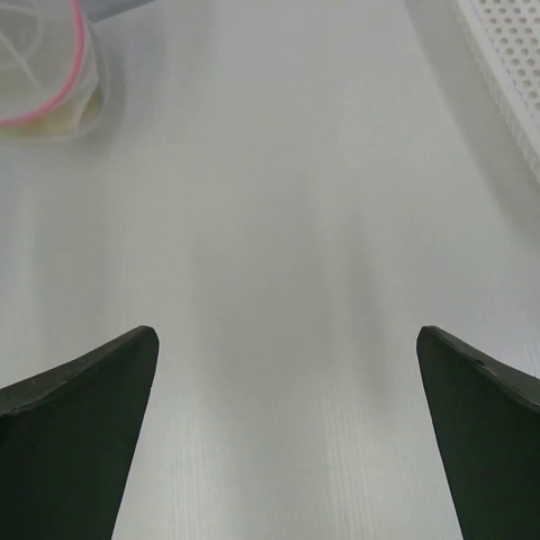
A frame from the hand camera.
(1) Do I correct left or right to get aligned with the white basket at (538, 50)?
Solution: right
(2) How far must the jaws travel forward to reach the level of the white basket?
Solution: 0.309 m
